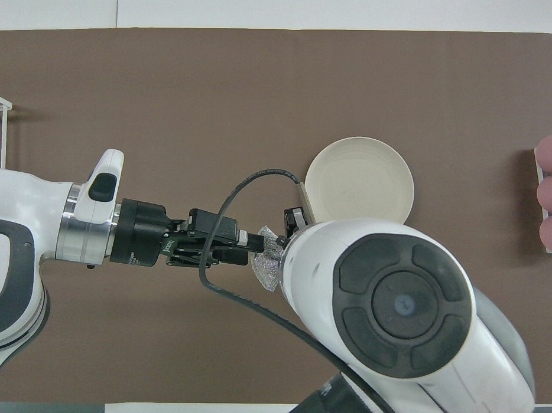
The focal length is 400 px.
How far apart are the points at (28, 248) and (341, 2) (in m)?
0.812
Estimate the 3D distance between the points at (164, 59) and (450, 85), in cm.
63.0
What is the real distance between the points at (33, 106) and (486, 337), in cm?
97.5
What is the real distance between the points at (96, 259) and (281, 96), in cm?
57.0
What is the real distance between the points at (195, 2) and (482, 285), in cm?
87.7
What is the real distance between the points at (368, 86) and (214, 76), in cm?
33.9
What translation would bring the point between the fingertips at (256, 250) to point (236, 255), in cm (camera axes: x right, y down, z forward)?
-2.8, 0.8, 1.1
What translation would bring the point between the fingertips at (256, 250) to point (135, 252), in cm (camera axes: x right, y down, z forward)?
-12.8, -0.7, -8.0
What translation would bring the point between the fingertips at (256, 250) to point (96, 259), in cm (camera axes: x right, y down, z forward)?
-16.5, -0.2, -9.3
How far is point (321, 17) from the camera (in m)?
0.908
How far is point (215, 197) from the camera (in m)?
0.857
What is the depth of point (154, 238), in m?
0.449
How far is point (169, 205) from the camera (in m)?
0.855
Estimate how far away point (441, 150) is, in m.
0.874
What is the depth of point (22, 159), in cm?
87.2
